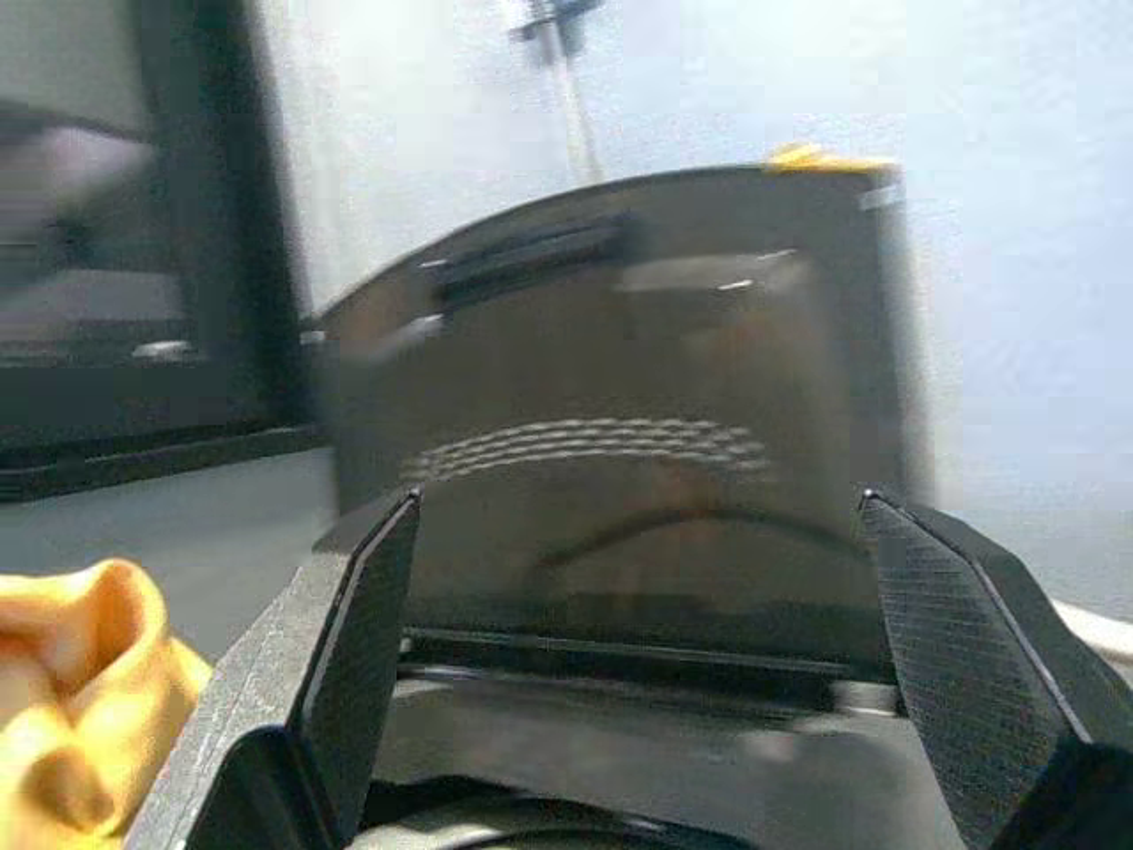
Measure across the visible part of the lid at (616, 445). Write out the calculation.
Actual size ≈ 28.7 cm
Edge pixels: (616, 183), (616, 641)
Size in the image = 641 - 183 = 458 px
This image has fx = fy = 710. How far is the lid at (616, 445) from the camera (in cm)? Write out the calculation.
Distance = focal length · actual size / size in the image = 710 · 28.7 / 458 = 44.5 cm
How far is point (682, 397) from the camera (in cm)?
41.5
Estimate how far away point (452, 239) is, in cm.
49.8
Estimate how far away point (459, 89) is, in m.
0.647
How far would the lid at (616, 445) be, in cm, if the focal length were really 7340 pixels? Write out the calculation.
Distance = focal length · actual size / size in the image = 7340 · 28.7 / 458 = 460.0 cm
